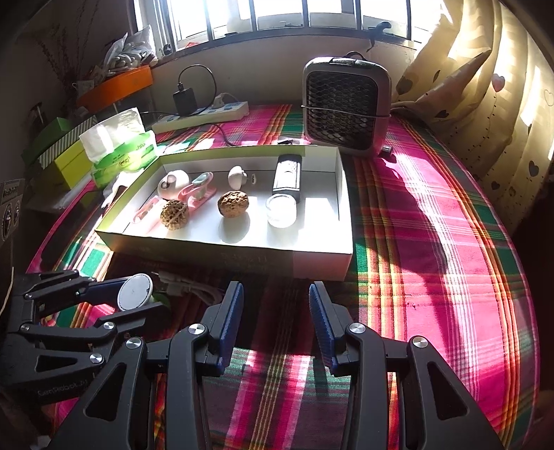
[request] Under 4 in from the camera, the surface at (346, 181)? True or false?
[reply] false
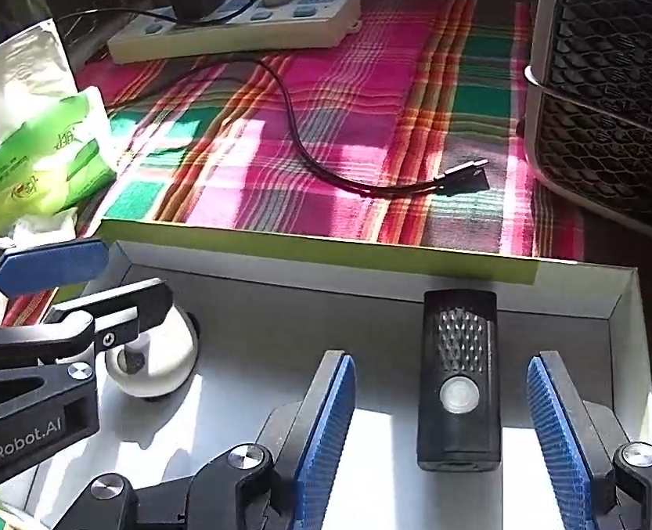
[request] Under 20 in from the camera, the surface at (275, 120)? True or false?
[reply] true
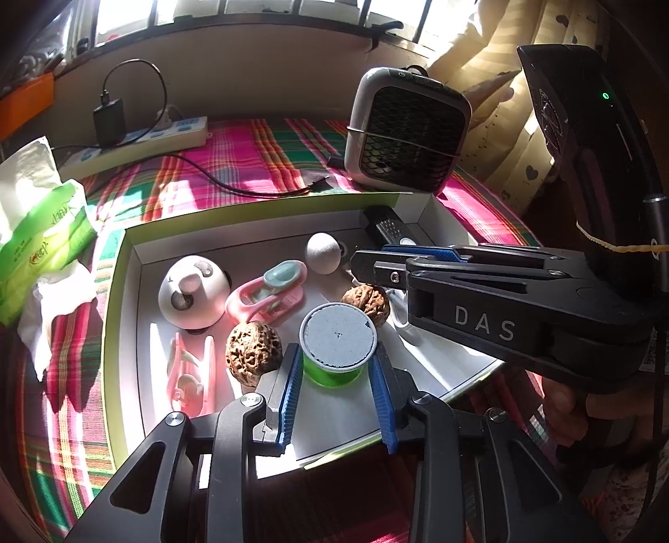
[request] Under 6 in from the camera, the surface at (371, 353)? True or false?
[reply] true
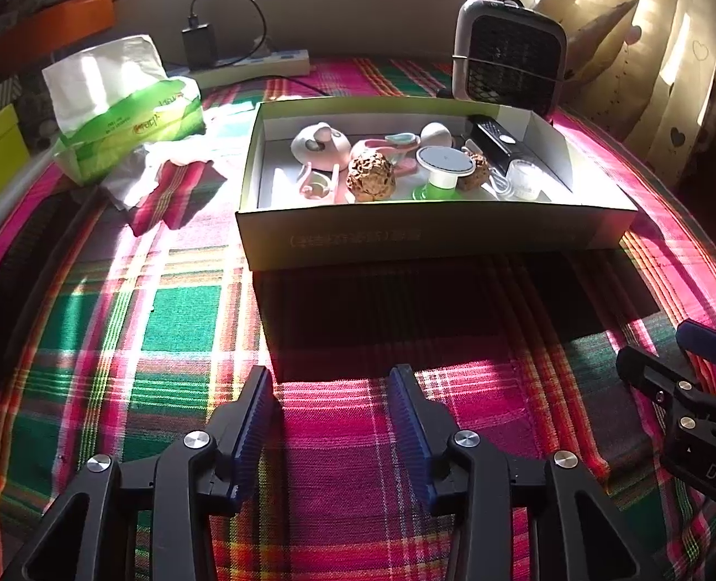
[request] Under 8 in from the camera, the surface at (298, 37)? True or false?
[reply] false
